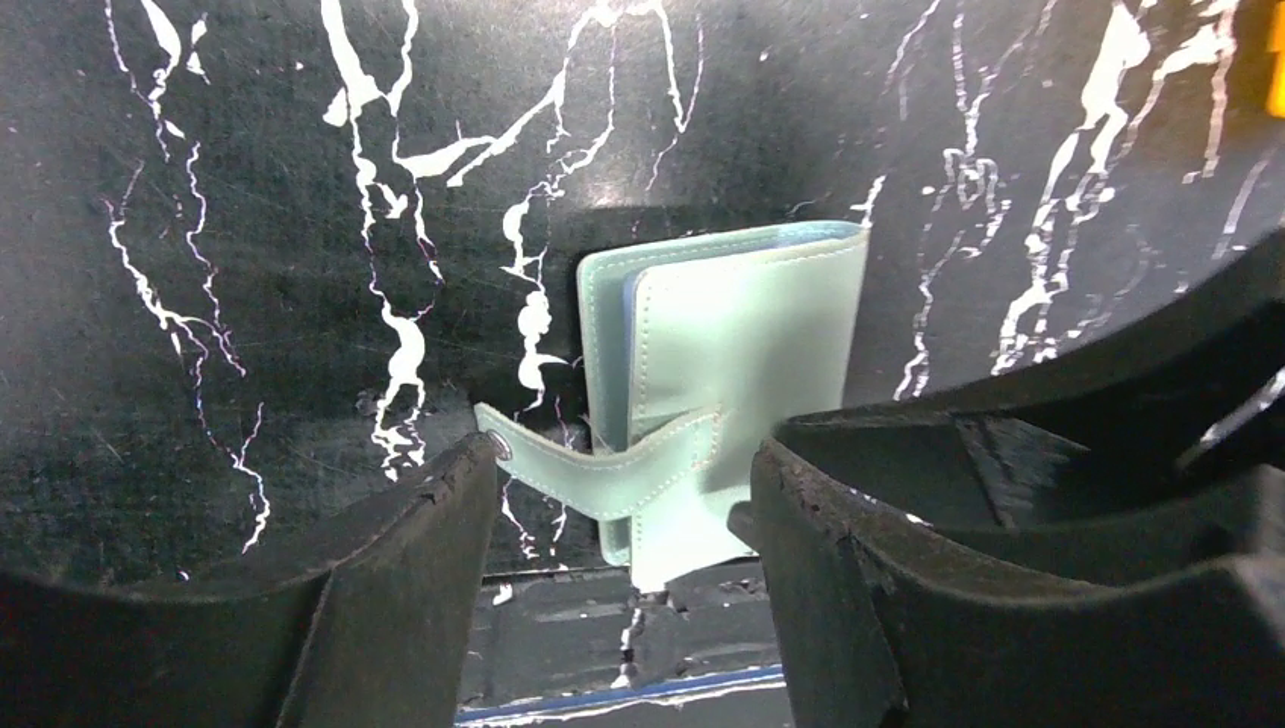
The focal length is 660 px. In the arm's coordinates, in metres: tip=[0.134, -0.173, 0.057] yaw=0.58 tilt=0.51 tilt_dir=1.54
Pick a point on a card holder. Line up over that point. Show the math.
Card holder: at (715, 311)
Spot straight below the gripper: (576, 368)
Offset right in the picture: about 0.033 m
Offset up in the picture: about 0.021 m
Picture right, in the arm's axes = (cos(yaw), sin(yaw)) = (cos(0.58), sin(0.58)) = (0.836, 0.548)
Picture up, in the arm's axes = (-sin(yaw), cos(yaw)) = (-0.548, 0.836)
Move = offset right * picture right + offset up * picture up = 0.033 * (0.836, 0.548) + 0.021 * (-0.548, 0.836) = (0.016, 0.036) m
Goal = tip + move = (0.134, -0.173) + (0.016, 0.036) = (0.150, -0.137) m
Length of the move = sqrt(0.016^2 + 0.036^2) = 0.039 m
Lined up before the move (within 0.02 m)? 0.039 >= 0.02, so no
